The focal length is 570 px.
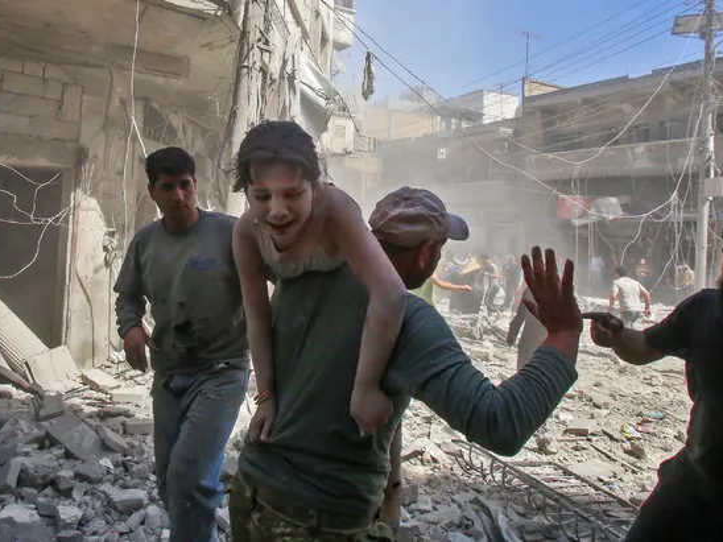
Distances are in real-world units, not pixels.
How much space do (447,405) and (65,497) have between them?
141 inches

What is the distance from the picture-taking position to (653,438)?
6484 millimetres

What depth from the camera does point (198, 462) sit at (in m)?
2.36

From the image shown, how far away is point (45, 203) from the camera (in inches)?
302

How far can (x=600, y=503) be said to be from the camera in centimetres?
434

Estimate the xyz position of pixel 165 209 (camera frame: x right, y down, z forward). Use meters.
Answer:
(-0.98, -0.31, 2.84)

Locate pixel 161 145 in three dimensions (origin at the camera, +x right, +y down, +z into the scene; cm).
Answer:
(-316, -198, 897)

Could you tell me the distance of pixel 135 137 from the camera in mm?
8143

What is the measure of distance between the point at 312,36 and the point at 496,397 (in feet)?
45.8

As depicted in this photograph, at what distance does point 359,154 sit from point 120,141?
33523mm

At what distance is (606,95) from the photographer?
25.2 m

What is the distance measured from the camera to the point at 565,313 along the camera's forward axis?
131 cm

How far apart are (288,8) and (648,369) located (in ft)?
29.8

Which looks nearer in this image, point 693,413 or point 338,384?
point 338,384

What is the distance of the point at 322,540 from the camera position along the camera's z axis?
53.2 inches

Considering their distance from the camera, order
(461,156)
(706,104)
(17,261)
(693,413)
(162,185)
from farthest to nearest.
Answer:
1. (461,156)
2. (706,104)
3. (17,261)
4. (162,185)
5. (693,413)

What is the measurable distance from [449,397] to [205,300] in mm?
1778

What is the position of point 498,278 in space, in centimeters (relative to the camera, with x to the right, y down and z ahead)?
(390, 23, 1656)

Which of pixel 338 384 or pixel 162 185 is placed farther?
pixel 162 185

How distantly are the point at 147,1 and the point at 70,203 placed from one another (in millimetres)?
2750

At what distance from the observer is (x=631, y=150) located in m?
23.6

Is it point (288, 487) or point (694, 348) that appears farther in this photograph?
point (694, 348)

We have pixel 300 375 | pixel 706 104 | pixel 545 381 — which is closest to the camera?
pixel 545 381
